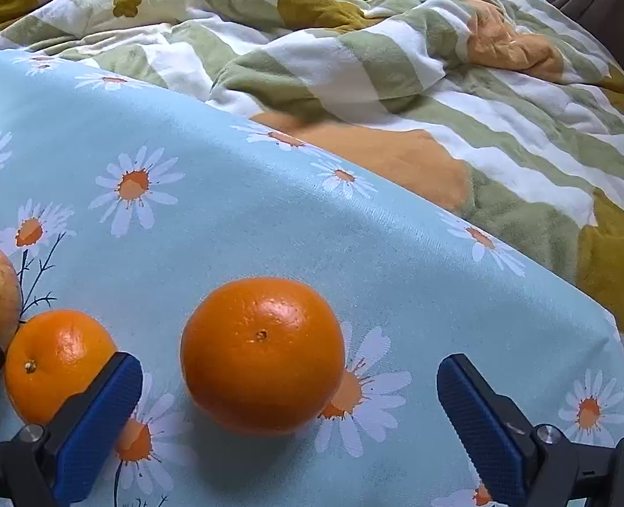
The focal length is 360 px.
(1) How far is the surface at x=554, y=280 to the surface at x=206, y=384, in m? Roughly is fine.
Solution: 0.20 metres
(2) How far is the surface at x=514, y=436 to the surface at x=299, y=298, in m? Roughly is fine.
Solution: 0.08 metres
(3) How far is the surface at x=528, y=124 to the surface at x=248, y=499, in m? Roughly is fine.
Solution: 0.58 metres
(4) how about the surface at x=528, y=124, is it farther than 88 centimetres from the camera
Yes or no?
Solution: No
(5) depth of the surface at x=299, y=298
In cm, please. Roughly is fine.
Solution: 12 centimetres
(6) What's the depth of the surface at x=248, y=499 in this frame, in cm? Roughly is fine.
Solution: 13 centimetres
